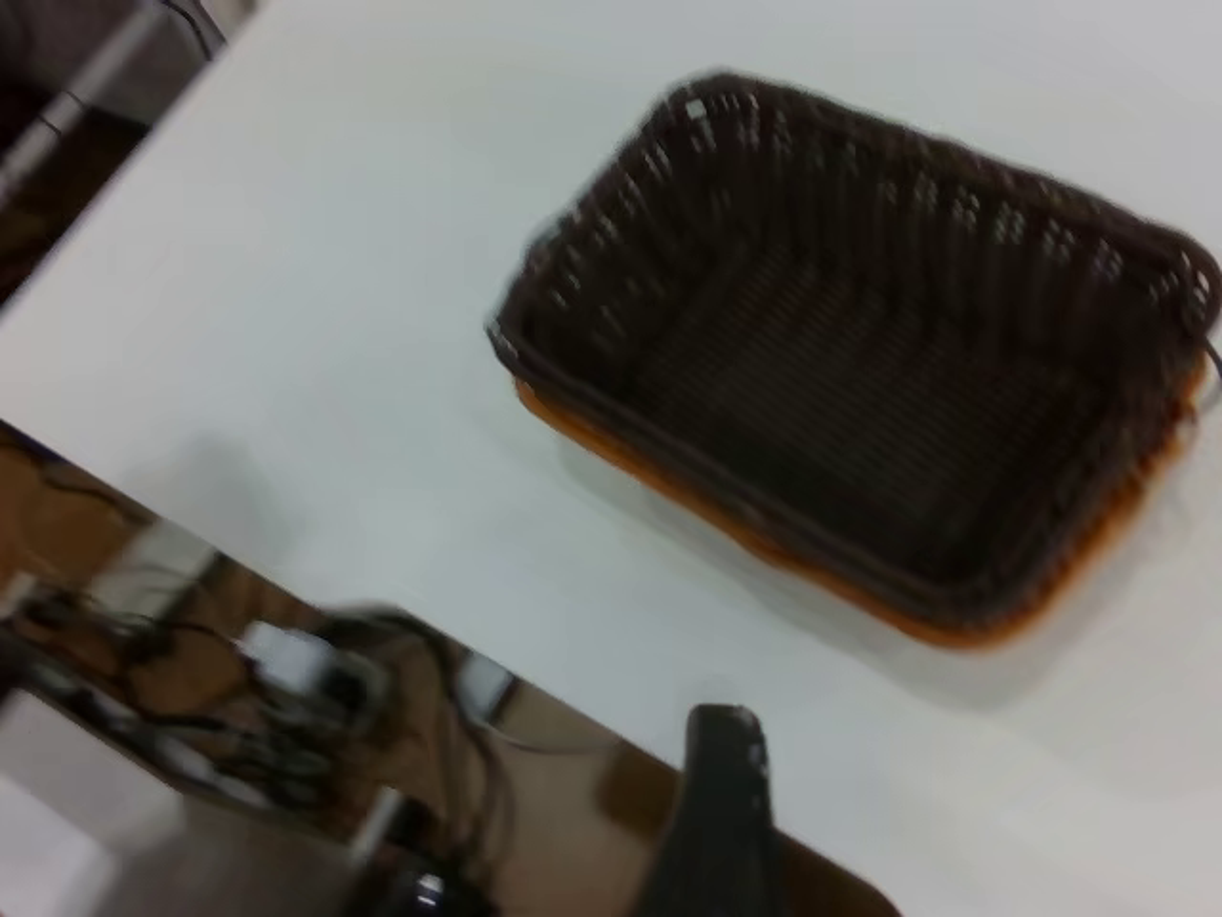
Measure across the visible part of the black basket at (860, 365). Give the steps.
Physical span ≈ 32.1 cm
Edge pixels: (597, 180), (1139, 482)
Span in pixels = √((1139 - 597)² + (482 - 180)²) = 620 px
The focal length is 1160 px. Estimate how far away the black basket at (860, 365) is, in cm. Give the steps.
Depth = focal length × physical span / span in pixels = 1160 × 32.1 / 620 = 60.1 cm
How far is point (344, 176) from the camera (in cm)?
89.2
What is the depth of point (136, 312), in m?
0.896
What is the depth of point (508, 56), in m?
0.892
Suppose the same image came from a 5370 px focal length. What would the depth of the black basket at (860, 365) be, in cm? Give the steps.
Depth = focal length × physical span / span in pixels = 5370 × 32.1 / 620 = 278.0 cm
